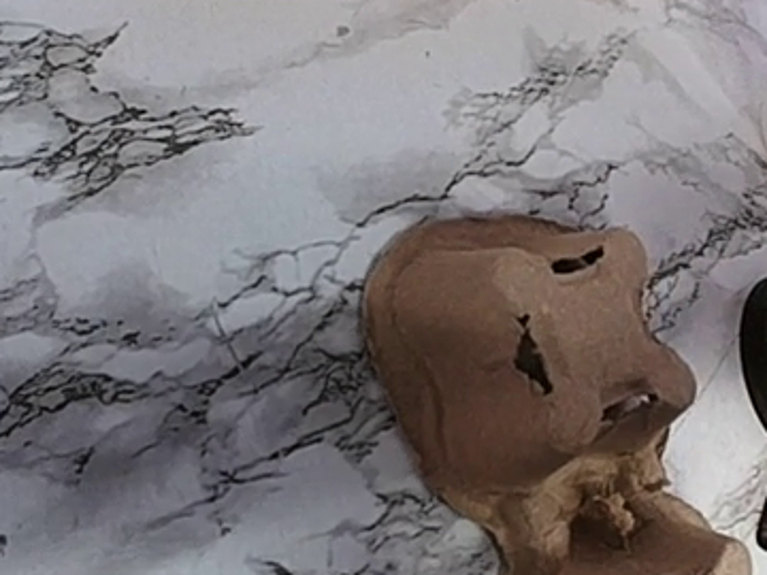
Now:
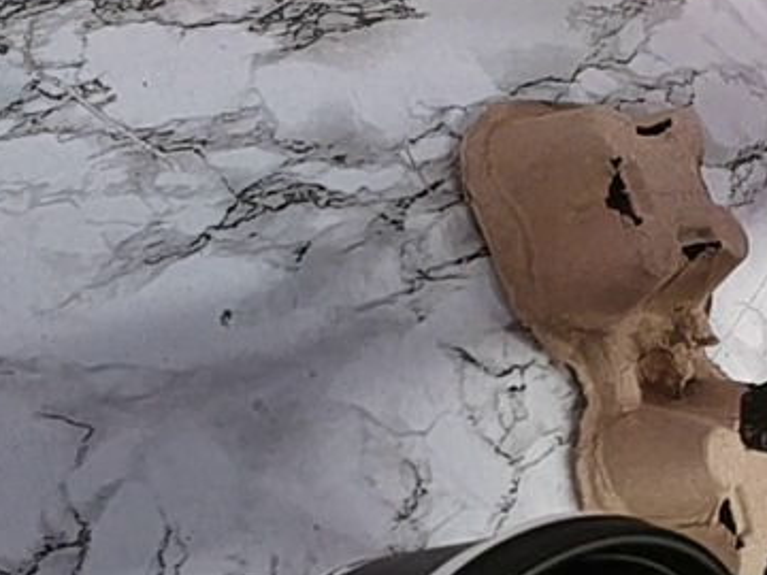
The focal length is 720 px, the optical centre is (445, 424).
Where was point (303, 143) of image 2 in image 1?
[88, 322]
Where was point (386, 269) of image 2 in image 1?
[183, 475]
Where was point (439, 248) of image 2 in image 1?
[250, 441]
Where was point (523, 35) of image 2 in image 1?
[383, 142]
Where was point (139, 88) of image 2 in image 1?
out of view
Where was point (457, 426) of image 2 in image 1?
out of view
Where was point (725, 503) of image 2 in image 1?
out of view
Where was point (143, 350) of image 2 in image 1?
out of view
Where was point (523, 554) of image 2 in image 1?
on the gripper
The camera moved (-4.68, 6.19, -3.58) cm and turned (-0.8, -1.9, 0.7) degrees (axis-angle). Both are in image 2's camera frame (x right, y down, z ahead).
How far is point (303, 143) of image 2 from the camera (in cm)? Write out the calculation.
In image 1: (88, 322)
Lens distortion: too large to triangulate
Estimated depth ≈ 21.9 cm
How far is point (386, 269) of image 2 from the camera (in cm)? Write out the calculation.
In image 1: (183, 475)
Lens distortion: too large to triangulate
Estimated depth ≈ 22.7 cm
